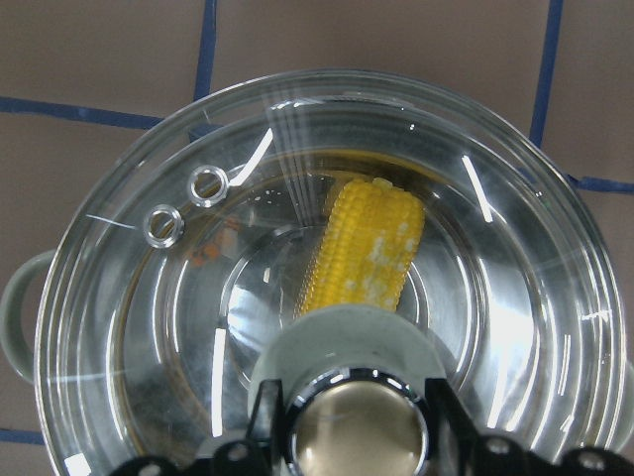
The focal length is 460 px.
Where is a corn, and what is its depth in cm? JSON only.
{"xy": [370, 240], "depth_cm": 23.7}
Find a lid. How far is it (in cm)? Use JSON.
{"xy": [176, 275], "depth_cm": 24.0}
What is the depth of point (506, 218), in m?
0.218
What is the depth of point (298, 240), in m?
0.278
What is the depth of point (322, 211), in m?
0.261
